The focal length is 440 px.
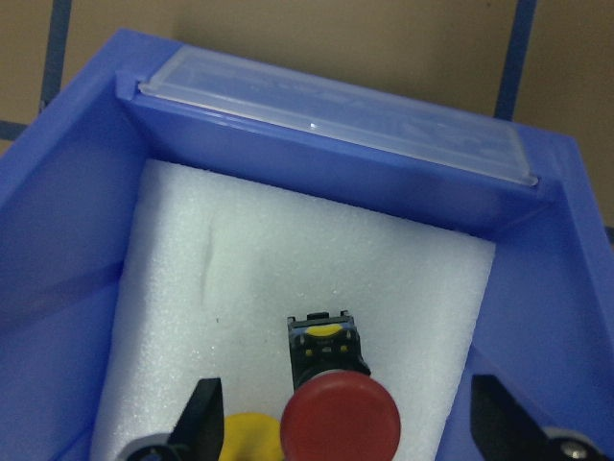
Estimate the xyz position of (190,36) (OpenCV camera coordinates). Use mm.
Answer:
(-63, -103, 234)

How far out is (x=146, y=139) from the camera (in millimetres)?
197

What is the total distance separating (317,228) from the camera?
0.212 m

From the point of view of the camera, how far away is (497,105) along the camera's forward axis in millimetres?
237

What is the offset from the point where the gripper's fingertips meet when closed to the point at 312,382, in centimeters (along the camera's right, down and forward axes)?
(-1.2, -1.0, -2.0)

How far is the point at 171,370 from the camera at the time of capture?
216 mm

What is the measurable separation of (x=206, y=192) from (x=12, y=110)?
12.2 cm

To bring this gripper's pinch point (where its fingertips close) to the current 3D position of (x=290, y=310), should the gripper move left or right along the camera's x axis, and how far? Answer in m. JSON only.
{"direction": "left", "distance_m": 0.022}

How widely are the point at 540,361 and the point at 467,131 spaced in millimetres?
93

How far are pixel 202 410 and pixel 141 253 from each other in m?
0.109

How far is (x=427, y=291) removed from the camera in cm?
21.4

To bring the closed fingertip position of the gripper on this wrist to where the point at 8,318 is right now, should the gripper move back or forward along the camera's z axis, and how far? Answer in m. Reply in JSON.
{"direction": "back", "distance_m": 0.020}

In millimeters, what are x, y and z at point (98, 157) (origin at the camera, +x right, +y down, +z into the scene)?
(-81, -29, 170)

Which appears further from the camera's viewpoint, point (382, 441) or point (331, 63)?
point (331, 63)

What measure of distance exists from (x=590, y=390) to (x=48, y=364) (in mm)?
188

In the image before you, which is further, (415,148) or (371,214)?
(371,214)

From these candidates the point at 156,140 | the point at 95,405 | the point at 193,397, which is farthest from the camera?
the point at 95,405

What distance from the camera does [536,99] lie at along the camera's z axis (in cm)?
23.7

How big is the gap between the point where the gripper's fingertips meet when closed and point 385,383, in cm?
6.4

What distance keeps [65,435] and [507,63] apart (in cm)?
28.1

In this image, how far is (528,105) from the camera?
0.779ft

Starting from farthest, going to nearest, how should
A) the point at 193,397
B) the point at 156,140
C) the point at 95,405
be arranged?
the point at 95,405, the point at 156,140, the point at 193,397

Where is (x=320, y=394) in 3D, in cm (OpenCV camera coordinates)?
(0.3, 5.0, 13.7)

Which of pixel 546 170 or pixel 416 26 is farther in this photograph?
pixel 416 26

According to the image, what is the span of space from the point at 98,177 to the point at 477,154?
0.150m

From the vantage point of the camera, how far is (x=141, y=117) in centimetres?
18.0

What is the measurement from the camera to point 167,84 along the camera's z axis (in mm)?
170
